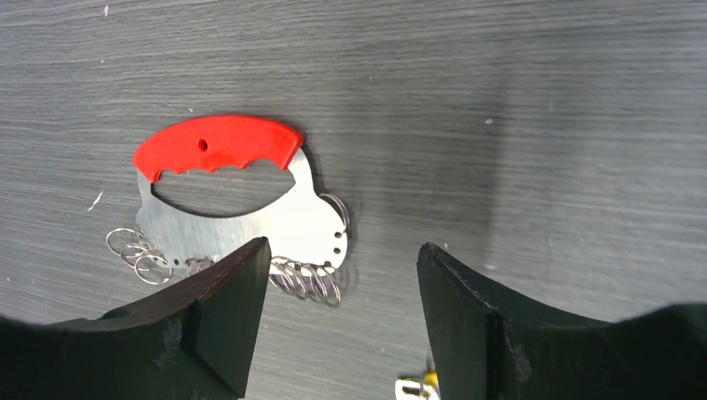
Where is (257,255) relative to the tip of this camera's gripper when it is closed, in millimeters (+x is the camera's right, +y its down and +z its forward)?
(-31, 1, -17)

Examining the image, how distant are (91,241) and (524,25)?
298 mm

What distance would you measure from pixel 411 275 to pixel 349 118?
8.1 centimetres

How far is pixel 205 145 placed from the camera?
0.650ft

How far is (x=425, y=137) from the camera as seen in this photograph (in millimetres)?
157

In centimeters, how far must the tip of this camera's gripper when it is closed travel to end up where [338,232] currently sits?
3.2

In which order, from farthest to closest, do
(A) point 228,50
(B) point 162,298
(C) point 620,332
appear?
1. (A) point 228,50
2. (B) point 162,298
3. (C) point 620,332

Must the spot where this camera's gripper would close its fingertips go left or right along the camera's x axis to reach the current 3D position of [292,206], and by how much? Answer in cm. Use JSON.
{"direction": "left", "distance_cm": 2.6}

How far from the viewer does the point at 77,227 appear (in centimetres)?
26.1

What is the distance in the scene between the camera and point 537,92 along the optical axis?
138 mm

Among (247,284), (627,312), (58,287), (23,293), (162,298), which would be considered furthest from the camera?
(23,293)

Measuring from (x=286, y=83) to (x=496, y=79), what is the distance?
0.095 m

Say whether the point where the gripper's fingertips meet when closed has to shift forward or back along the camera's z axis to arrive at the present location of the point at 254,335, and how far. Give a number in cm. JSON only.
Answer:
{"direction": "back", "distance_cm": 1.8}

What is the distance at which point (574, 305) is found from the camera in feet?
0.503

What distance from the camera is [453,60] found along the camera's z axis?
14.5 cm

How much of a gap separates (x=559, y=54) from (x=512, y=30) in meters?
0.019

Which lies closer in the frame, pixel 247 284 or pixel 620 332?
pixel 620 332

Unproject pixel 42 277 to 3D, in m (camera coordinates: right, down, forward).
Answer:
(-0.254, 0.060, 0.295)

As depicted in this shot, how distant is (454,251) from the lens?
16.6 cm

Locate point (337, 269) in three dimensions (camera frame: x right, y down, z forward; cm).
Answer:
(-0.6, 3.4, 19.1)

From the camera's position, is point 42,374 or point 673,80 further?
point 673,80

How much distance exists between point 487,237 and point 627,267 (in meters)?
0.054

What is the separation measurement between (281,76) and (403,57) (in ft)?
0.197

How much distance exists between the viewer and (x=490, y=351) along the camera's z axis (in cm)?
7.6

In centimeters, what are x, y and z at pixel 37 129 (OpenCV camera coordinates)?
(-21.8, -5.2, 24.9)

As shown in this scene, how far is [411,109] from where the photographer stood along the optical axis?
15.6 cm
